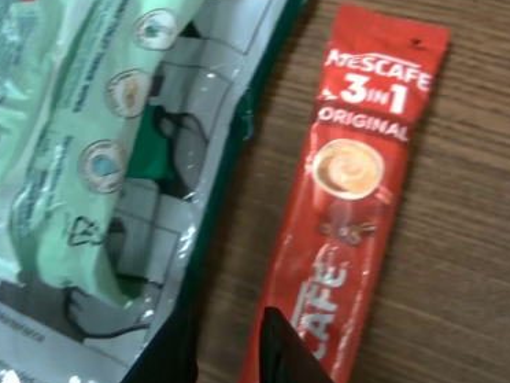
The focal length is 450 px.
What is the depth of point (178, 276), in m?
0.12
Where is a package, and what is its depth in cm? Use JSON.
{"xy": [385, 51], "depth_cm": 12.9}
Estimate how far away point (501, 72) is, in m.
0.13
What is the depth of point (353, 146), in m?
0.12
